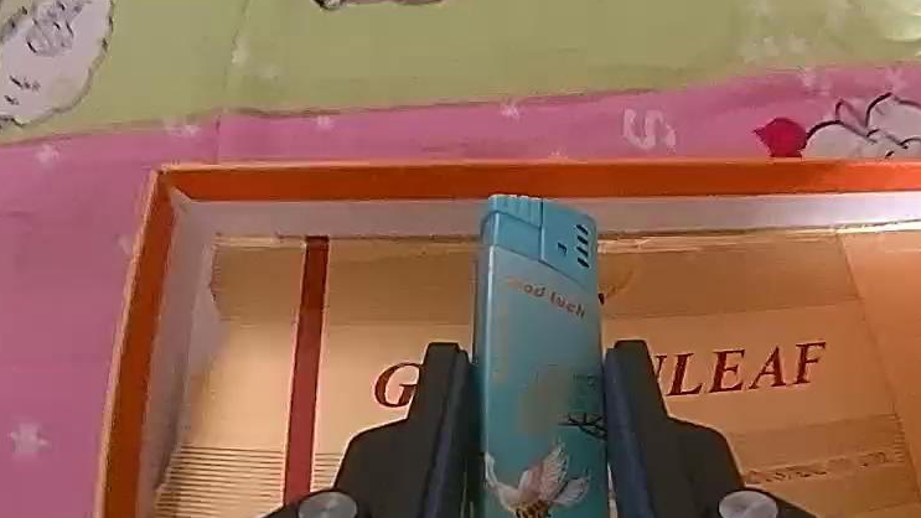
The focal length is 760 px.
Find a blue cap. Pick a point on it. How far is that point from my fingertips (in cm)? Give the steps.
Where the fingertips would meet: at (540, 367), depth: about 13.1 cm
Blue cap: at (550, 233), depth: about 13.7 cm
Forward = object depth - fingertip depth = 13.7 - 13.1 = 0.6 cm
Right of the fingertips: about 0.2 cm
Down from the fingertips: about -2.3 cm
Distance = sqrt(forward^2 + right^2 + down^2) = sqrt(0.6^2 + 0.2^2 + (-2.3)^2) = 2.4 cm
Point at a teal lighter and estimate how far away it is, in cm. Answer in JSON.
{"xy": [537, 513], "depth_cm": 10.3}
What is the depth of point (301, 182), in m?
0.178
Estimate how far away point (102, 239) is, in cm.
19.2
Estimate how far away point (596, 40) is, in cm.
25.3
